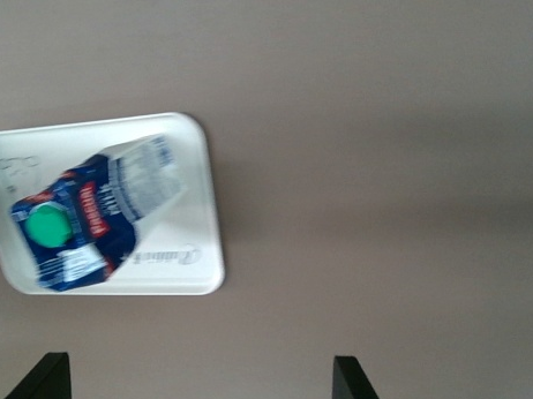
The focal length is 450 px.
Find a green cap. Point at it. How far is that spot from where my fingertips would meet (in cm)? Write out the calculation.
Where the fingertips would meet: pixel (206, 367), depth ~ 16.4 cm
Green cap: pixel (46, 225), depth ~ 35.0 cm
Forward = object depth - fingertip depth = 35.0 - 16.4 = 18.6 cm
Right of the fingertips ~ -13.8 cm
Down from the fingertips ~ -4.3 cm
Distance = sqrt(forward**2 + right**2 + down**2) = sqrt(18.6**2 + (-13.8)**2 + (-4.3)**2) = 23.6 cm
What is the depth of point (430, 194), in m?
0.455
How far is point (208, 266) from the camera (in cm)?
53.8
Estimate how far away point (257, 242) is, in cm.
51.7
